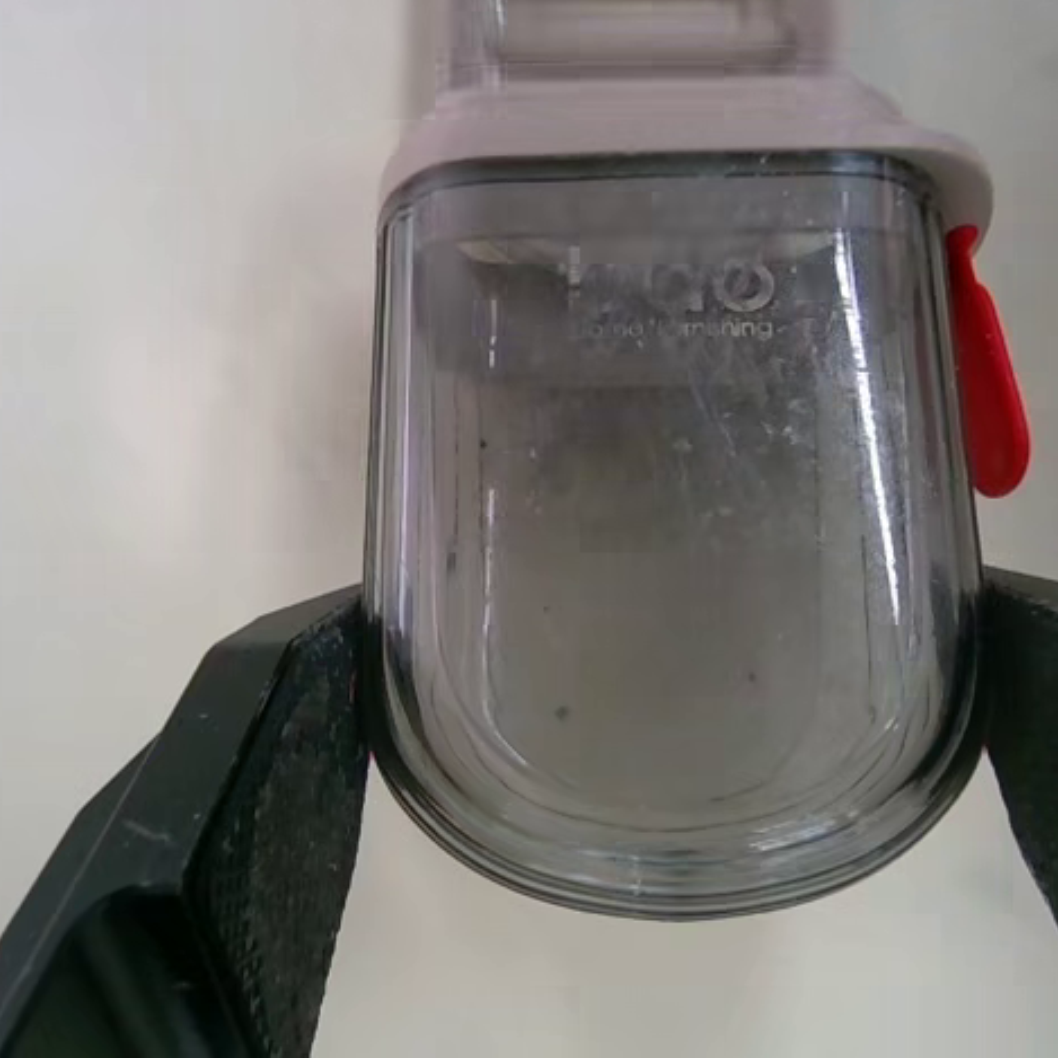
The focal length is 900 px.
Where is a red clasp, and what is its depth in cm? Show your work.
Position in the image: (993, 393)
Opposite edges: (963, 228), (1007, 495)
Apparent span = sqrt((1007 - 963)**2 + (495 - 228)**2) = 271 px
Physical span ~ 3.0 cm
Distance from the camera = focal length * physical span / apparent span = 900 * 3.0 / 271 = 10.0 cm
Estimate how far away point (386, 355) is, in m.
0.10
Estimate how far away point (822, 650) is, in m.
0.09
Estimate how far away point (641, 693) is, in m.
0.09
